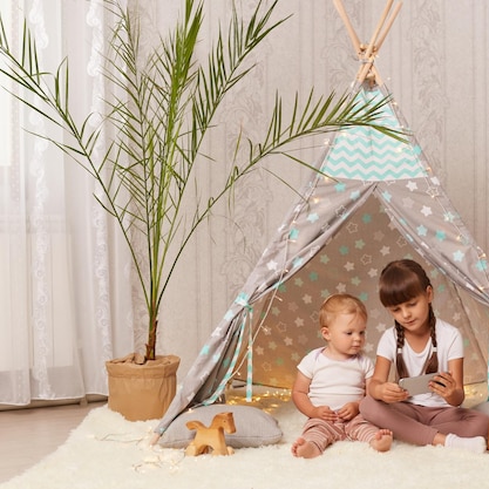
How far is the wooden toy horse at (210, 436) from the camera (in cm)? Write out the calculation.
Opposite edges: (186, 426), (235, 426)
Actual span: about 15.5 cm
Span in the image = 235 - 186 = 49 px
Focal length: about 860 px
Distance from the camera = focal length * actual span / span in the image = 860 * 15.5 / 49 = 272.0 cm
